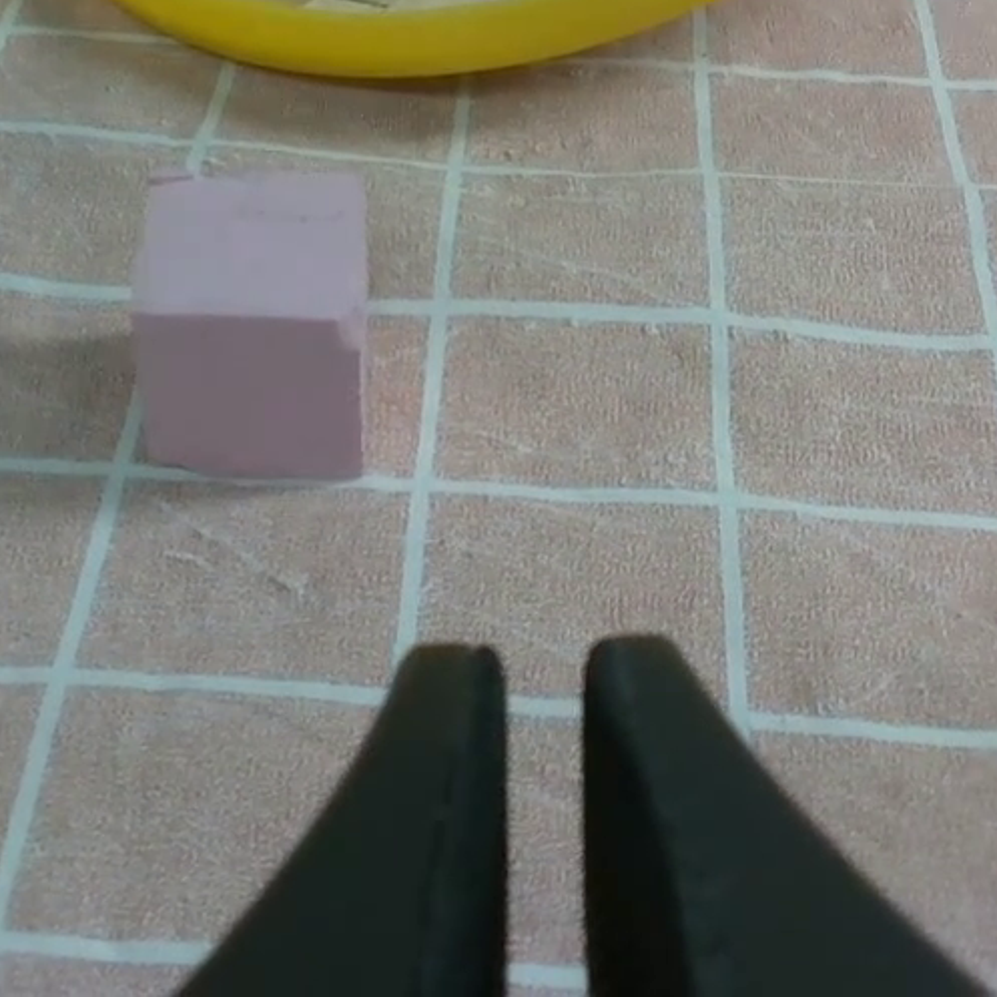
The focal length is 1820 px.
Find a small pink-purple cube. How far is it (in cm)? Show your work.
Position in the image: (253, 323)
Opposite edges: (249, 173), (249, 478)
Apparent span = 478 − 173 = 305 px
Actual span ≈ 4.7 cm
Distance from the camera = focal length × actual span / apparent span = 1820 × 4.7 / 305 = 28.0 cm
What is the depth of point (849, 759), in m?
0.25
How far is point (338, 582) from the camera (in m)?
0.27
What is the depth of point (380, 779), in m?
0.10
